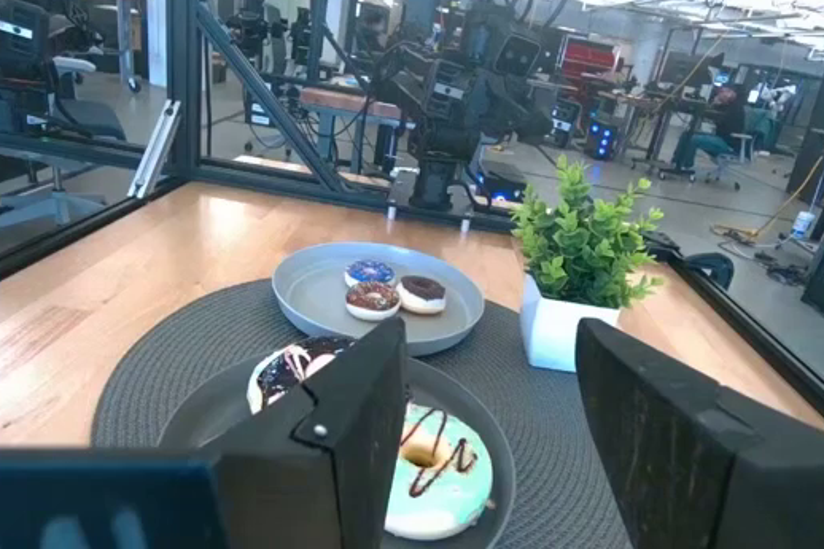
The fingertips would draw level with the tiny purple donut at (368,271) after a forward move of 36.5 cm.
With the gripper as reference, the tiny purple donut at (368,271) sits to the left.
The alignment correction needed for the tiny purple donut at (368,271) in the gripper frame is 7.6 cm to the left and 12.5 cm down.
